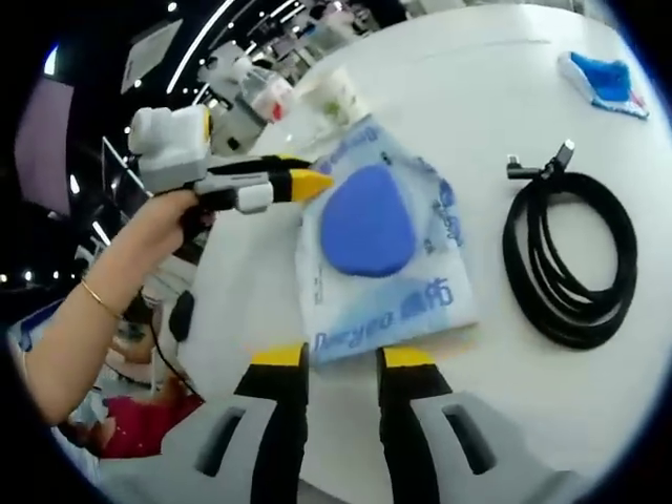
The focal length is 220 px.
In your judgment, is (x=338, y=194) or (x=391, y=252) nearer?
(x=391, y=252)

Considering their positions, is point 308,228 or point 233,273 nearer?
point 308,228

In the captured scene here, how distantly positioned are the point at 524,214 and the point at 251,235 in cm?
30.5

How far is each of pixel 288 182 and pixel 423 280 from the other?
0.490ft

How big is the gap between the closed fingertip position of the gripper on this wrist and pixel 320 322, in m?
0.03

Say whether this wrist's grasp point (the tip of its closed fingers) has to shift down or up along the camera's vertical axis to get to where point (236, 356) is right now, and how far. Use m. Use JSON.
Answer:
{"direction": "down", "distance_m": 0.065}

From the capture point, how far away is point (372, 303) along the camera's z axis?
12.5cm

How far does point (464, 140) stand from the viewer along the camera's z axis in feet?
0.51

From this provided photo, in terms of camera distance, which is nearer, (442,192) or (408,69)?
(442,192)

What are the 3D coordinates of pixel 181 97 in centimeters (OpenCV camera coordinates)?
(-351.1, -331.2, 307.7)

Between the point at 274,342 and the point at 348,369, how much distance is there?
8.1cm

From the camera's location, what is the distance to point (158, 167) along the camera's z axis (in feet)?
0.41

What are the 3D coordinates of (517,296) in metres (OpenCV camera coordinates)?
(0.096, 0.027, 0.092)

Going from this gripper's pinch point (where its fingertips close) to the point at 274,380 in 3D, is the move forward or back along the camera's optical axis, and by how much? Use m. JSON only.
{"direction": "back", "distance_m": 0.050}

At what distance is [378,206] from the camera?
16.3 cm

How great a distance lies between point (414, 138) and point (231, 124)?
15.748ft

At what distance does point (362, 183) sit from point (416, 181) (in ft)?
0.15

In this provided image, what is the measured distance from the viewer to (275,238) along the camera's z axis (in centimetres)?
25.1

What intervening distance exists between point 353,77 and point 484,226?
0.44m

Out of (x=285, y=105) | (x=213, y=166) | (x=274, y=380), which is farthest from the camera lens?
(x=285, y=105)

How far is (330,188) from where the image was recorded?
0.21 meters

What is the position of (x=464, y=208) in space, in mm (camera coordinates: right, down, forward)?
(85, -27, 135)

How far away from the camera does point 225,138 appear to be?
388.7 cm

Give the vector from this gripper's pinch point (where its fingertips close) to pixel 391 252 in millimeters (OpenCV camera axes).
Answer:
(20, -52, 10)

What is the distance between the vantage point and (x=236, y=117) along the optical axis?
3512 mm

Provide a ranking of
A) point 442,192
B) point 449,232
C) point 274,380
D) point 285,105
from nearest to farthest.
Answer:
1. point 274,380
2. point 449,232
3. point 442,192
4. point 285,105

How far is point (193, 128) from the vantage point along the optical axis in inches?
5.14
